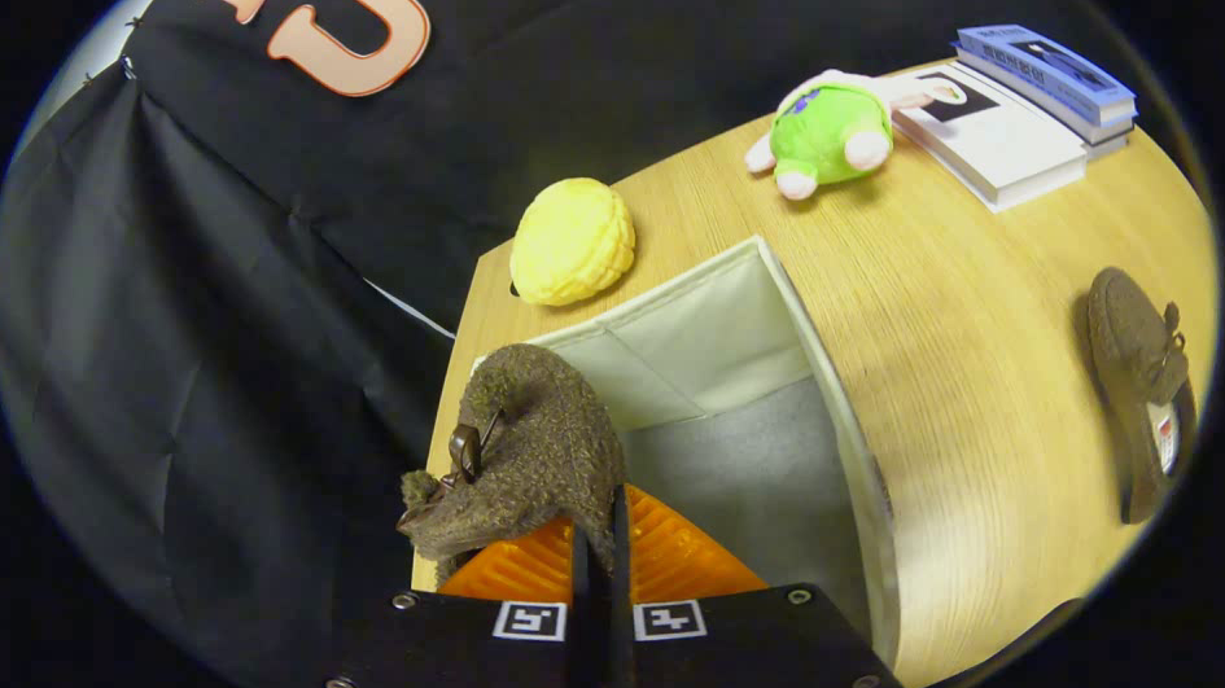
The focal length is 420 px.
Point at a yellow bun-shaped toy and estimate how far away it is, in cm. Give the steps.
Location: (572, 240)
Edges: (510, 257), (634, 226)
Size in pixels = √((634 - 510)² + (257 - 226)²) = 128 px
True size ≈ 14.5 cm
Distance = focal length × true size / size in pixels = 420 × 14.5 / 128 = 47.6 cm
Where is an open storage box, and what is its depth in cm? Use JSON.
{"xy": [786, 402], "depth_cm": 28.9}
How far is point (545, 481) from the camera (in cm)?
12.1
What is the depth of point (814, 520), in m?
0.229
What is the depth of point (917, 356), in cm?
25.3
